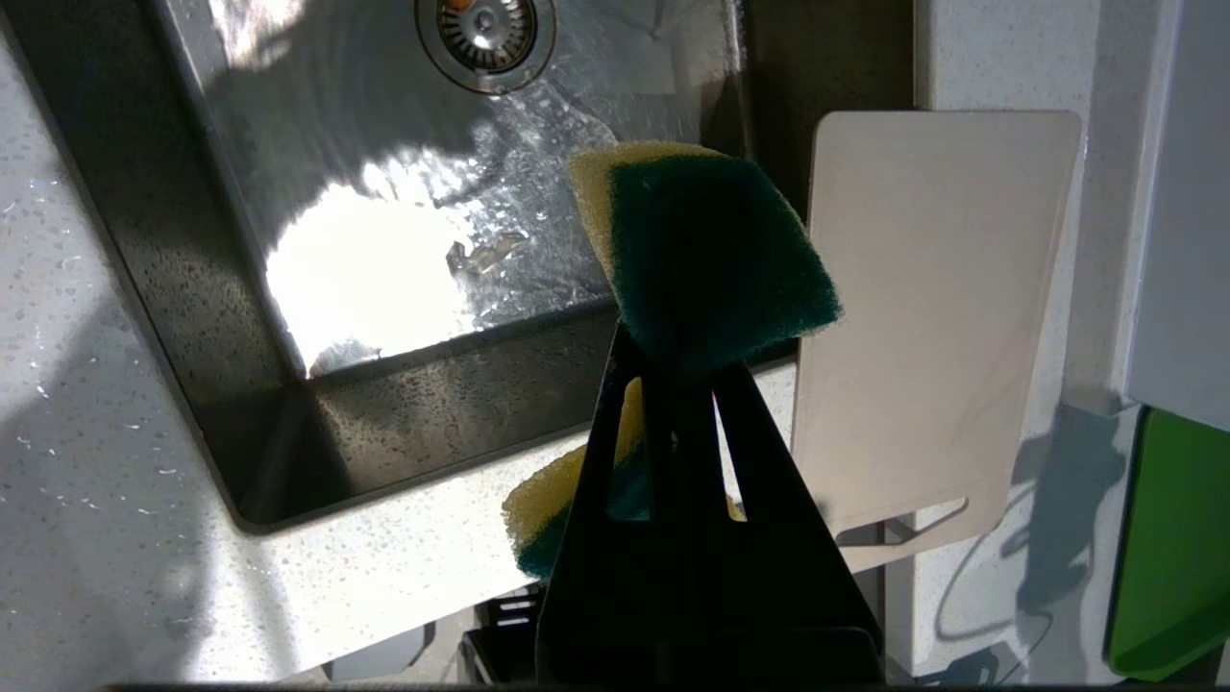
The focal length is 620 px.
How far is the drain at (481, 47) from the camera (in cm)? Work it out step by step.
Real size ≈ 10.9 cm
Opposite edges: (424, 47), (553, 47)
Size in the image = 553 − 424 = 129 px
Distance from the camera = focal length × real size ÷ size in the image = 620 × 10.9 ÷ 129 = 52.4 cm
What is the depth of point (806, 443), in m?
0.480
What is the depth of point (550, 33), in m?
0.539
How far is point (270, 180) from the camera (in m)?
0.492
